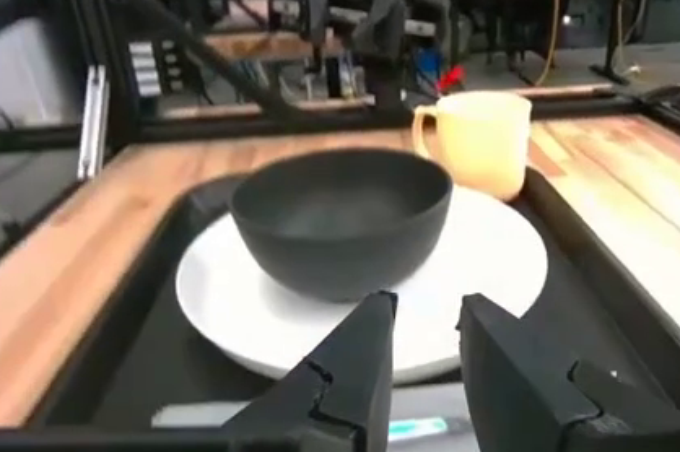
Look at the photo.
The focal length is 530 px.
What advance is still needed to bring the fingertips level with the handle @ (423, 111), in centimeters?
43.6 cm

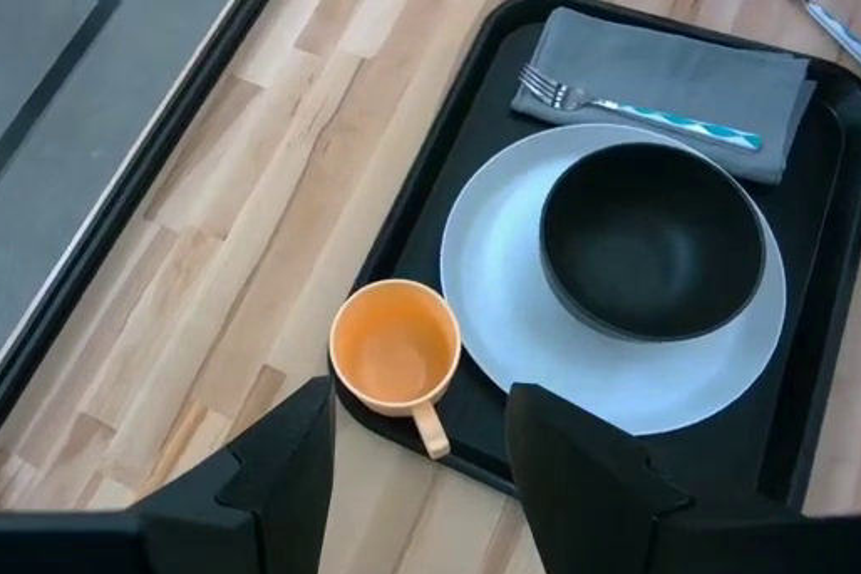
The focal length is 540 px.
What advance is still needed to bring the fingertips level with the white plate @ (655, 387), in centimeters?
27.5 cm

